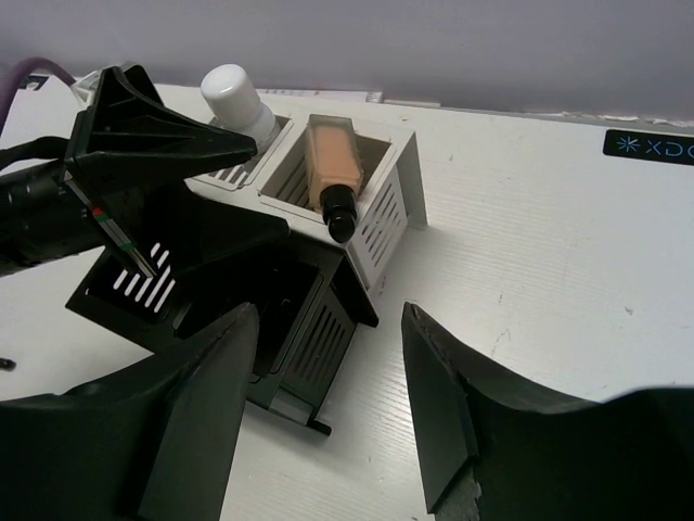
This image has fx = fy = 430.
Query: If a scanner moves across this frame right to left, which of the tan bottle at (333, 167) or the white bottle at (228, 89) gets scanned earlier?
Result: The tan bottle
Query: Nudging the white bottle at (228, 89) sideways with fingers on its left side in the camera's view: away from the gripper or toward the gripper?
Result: Toward the gripper
